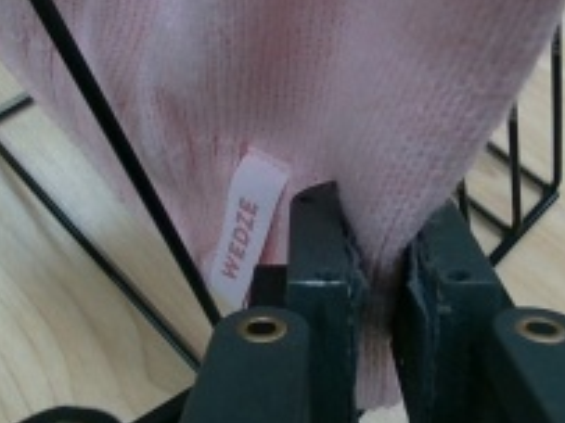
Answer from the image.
<question>Estimate, in the real 3D scene, the distance from the point at [471, 293] to the point at [382, 340]. Report lengths in centimetres.</question>
<answer>2.5cm.</answer>
<question>I need the actual distance from the point at [427, 173] to the point at [296, 271], not the on-screen one. Report lengths in centimetres.</question>
<answer>2.2cm.</answer>
<question>distance camera the point at [427, 173]
Report lengths in centimetres.</question>
<answer>8.2cm.</answer>
<question>Who is nearer to the camera, the point at [115, 299] or the point at [296, 271]?</question>
<answer>The point at [296, 271].</answer>
